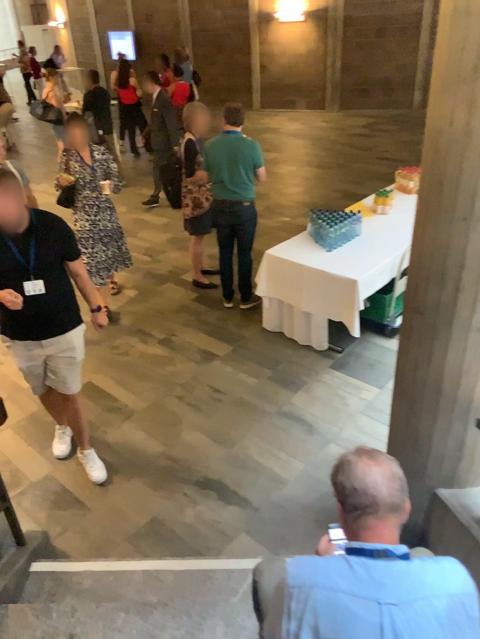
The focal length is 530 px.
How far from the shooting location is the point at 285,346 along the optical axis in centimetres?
436

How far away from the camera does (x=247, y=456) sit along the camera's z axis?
3.32m

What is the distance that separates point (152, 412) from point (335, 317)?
5.00ft

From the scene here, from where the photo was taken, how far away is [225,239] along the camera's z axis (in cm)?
471

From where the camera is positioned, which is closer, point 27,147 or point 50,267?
point 50,267

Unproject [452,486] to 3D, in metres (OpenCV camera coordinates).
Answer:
(0.95, 0.78, 2.36)

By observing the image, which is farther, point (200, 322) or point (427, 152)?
point (200, 322)

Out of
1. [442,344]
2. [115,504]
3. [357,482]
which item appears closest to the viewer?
[357,482]

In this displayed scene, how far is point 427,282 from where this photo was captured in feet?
6.61

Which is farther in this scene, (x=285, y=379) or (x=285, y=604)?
(x=285, y=379)

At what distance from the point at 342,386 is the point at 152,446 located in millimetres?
1427

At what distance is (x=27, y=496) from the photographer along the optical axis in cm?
311

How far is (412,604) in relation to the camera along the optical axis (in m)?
1.19

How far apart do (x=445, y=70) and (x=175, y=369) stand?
118 inches

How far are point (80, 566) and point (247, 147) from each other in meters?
3.19

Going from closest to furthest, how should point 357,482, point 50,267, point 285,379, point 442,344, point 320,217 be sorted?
point 357,482 → point 442,344 → point 50,267 → point 285,379 → point 320,217

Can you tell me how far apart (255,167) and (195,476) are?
8.19 feet

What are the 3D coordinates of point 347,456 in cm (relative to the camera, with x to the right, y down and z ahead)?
(28, 37, 138)

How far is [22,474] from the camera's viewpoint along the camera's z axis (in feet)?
10.8

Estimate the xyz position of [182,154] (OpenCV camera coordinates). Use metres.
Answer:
(-0.51, -1.43, 4.79)

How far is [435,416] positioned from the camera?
7.39ft

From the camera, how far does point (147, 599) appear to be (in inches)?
91.4

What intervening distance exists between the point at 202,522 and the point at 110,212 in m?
2.95
